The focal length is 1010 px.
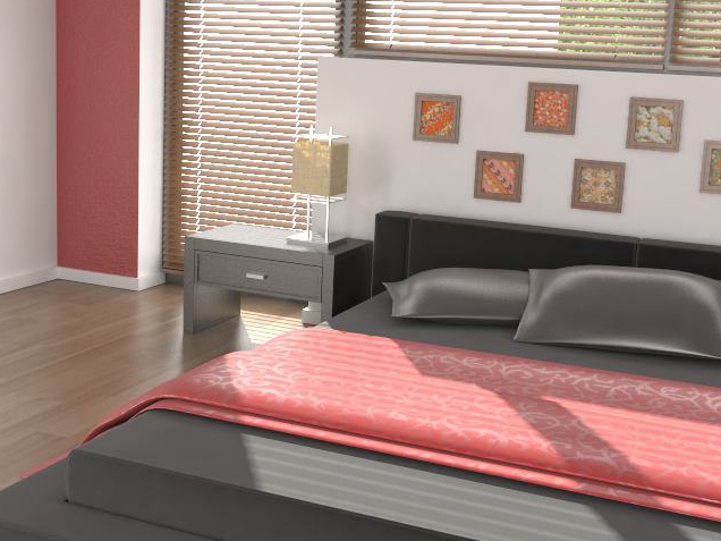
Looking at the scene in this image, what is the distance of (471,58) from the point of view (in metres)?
4.36

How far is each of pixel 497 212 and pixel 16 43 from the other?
7.99 feet

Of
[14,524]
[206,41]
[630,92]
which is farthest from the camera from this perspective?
[206,41]

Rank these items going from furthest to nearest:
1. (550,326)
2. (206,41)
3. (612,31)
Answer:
(206,41) → (612,31) → (550,326)

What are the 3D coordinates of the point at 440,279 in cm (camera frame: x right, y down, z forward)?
(28, 3, 356)

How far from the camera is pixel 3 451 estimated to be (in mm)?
3032

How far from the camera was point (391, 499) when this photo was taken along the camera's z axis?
2.09 m

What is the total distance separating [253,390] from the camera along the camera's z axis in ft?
8.38

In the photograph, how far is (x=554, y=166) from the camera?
404cm

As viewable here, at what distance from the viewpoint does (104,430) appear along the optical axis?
272 centimetres

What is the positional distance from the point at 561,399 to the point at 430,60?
2247 millimetres

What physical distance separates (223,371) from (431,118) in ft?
6.15

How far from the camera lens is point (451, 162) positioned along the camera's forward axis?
4.21 m

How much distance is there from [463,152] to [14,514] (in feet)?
8.20

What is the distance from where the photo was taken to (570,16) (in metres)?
4.24

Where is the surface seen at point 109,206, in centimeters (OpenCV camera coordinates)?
(-126, -32, 507)

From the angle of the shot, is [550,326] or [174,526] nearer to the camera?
[174,526]

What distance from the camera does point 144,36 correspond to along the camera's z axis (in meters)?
4.86

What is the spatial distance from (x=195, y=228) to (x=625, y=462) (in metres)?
3.29

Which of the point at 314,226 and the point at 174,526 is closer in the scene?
the point at 174,526

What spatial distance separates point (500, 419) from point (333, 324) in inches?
42.6

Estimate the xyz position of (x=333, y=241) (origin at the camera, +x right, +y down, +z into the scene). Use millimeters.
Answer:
(-111, -124, 4208)

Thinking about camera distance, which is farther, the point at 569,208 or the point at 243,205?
the point at 243,205
